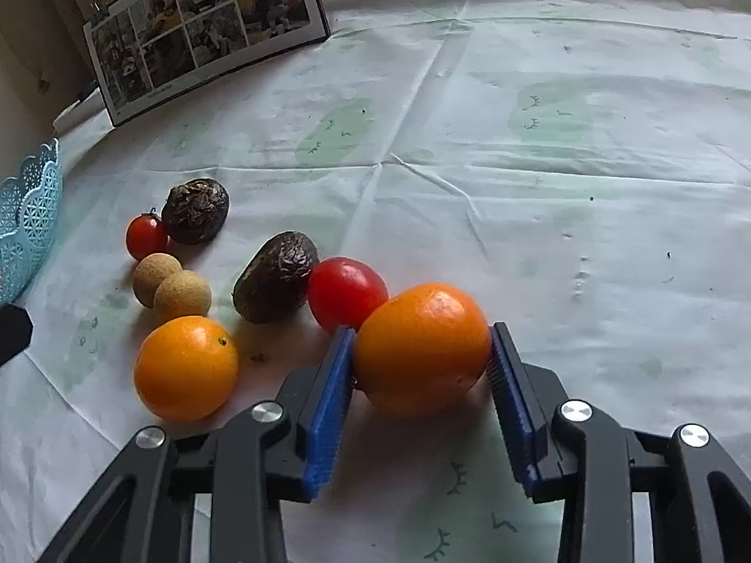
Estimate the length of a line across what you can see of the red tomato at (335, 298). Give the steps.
Real size ≈ 2.5 cm
Endpoints: (316, 319), (367, 266)
Size in the image = √((367 − 316)² + (319 − 266)²) = 74 px
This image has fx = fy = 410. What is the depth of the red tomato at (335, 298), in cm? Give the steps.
Distance from the camera = focal length × real size / size in the image = 410 × 2.5 / 74 = 13.9 cm
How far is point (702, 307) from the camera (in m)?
0.12
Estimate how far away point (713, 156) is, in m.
0.16
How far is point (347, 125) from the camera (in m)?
0.23
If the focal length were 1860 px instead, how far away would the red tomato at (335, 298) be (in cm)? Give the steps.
Distance from the camera = focal length × real size / size in the image = 1860 × 2.5 / 74 = 62.8 cm
